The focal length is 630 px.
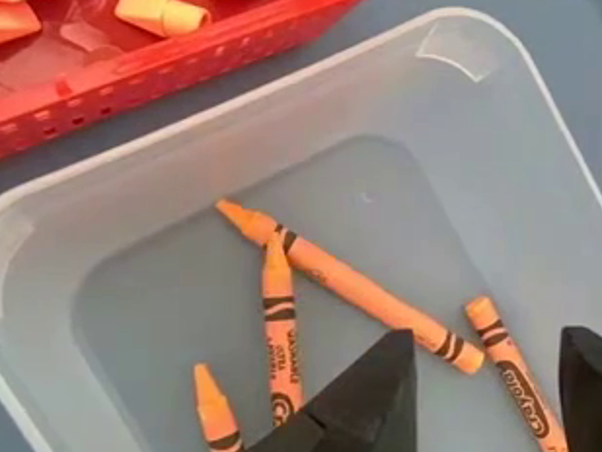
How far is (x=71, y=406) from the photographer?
0.560ft

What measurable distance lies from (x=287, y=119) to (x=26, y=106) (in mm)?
55

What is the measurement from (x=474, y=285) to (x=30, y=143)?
0.129 m

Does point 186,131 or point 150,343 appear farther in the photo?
point 150,343

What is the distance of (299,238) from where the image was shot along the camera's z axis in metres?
0.185

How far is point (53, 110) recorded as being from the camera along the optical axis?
5.44 inches

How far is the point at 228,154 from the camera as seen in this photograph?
0.169m

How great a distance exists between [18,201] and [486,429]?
145 millimetres

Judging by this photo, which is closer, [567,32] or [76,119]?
[76,119]

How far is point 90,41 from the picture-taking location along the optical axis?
0.186 meters

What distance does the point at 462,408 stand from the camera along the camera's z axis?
190 millimetres

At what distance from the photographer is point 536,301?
188mm

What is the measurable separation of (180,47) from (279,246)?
64mm

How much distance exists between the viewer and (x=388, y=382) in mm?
81

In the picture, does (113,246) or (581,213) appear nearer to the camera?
(581,213)

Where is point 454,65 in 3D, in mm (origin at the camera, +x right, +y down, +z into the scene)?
(39, -40, 156)

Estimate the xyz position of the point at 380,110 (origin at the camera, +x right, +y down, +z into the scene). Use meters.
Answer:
(0.025, -0.035, 0.193)

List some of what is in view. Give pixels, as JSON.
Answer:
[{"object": "clear bin", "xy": [468, 57]}]
